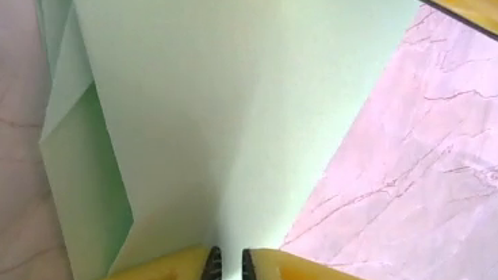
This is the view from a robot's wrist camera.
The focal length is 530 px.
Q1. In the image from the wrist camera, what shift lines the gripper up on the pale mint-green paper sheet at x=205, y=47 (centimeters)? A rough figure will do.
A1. 0 left, 4 up

